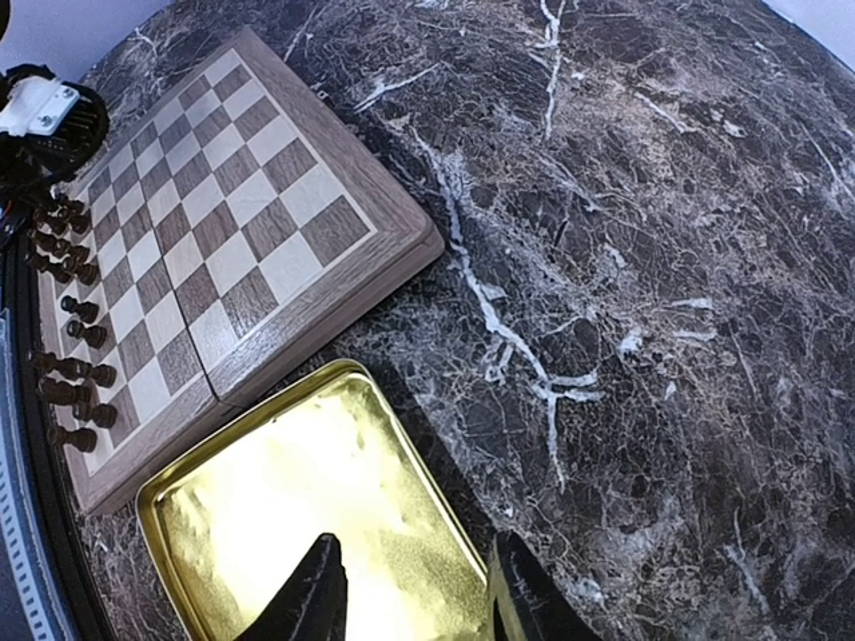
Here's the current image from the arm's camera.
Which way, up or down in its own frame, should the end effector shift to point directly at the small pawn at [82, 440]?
Down.
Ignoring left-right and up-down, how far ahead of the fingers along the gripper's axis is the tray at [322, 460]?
Approx. 110 millimeters.
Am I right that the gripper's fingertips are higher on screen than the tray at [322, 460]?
No.
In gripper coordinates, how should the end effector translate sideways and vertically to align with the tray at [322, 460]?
48 millimeters left, then 74 millimeters down.
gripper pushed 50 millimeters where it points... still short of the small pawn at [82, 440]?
Yes.
